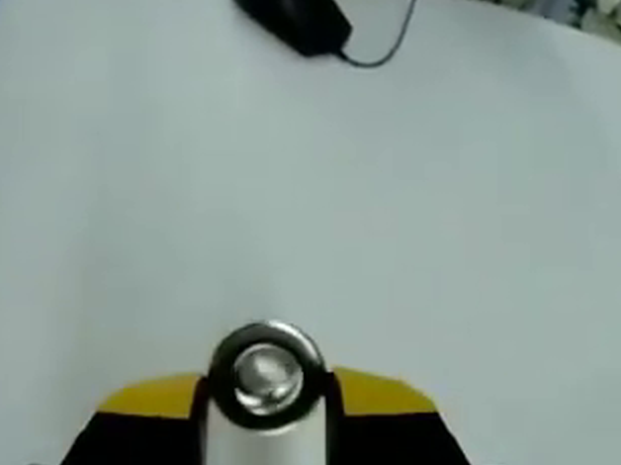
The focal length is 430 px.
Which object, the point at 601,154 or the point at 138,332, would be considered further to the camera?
the point at 601,154

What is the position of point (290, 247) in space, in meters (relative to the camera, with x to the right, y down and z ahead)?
(-0.011, 0.008, 0.236)

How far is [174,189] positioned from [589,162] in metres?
0.35

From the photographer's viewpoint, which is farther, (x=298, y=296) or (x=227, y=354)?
(x=298, y=296)

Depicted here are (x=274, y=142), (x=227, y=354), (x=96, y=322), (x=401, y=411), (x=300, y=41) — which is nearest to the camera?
(x=401, y=411)

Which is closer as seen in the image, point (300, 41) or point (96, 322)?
point (96, 322)

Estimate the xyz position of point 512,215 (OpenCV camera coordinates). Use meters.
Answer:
(0.145, -0.009, 0.283)

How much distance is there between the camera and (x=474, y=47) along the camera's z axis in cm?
36.2

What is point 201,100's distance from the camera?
0.872ft

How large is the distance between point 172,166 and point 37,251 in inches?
3.71

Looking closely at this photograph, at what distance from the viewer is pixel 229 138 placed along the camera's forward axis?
10.16 inches

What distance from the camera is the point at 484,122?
0.32 m

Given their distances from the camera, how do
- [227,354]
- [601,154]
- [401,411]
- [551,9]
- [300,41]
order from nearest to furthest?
[401,411], [227,354], [300,41], [601,154], [551,9]

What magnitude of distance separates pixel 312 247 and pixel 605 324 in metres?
0.23

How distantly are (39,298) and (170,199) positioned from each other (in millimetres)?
93

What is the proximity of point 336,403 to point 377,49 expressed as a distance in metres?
0.30

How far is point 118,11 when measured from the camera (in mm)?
289

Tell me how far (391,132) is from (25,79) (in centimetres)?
26.7

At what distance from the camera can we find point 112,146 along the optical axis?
0.24 metres

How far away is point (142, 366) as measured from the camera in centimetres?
19.2

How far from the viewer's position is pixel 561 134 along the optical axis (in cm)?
33.8

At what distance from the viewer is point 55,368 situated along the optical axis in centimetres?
17.9

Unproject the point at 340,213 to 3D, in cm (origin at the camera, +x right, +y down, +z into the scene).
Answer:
(1.8, -1.1, 25.2)
